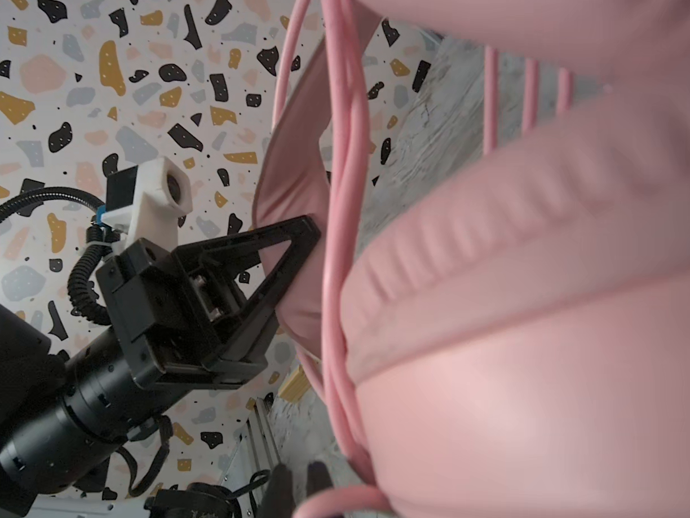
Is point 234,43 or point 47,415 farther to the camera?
point 234,43

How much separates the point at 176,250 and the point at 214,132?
494 mm

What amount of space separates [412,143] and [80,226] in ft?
1.777

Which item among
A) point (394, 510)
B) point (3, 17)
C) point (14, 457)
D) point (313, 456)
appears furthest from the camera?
point (3, 17)

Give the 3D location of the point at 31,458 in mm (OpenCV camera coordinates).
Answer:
(-161, 96, 175)

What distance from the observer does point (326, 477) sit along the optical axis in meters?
0.089

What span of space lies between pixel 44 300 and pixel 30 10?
41.6cm

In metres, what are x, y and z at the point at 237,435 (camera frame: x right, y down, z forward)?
(-0.204, 0.310, 0.688)

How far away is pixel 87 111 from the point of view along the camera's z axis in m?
0.560

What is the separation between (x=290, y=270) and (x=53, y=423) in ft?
0.466

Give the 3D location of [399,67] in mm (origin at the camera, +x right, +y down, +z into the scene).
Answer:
(95, -331, 727)

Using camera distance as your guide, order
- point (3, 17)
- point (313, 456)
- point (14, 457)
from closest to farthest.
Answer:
point (14, 457)
point (313, 456)
point (3, 17)

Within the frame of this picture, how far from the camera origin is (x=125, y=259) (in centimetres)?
17.8

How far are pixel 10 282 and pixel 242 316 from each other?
0.594 metres

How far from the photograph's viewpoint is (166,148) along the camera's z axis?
60.5 cm

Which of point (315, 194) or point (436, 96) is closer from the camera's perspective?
point (315, 194)

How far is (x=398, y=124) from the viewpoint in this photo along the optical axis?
740 mm

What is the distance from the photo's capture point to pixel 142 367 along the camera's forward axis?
0.155 meters

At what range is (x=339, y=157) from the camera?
0.270ft

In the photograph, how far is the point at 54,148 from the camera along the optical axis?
0.549 metres

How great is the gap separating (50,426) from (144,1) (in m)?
0.632

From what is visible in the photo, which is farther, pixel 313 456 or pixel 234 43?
pixel 234 43

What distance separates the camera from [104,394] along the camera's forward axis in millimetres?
179
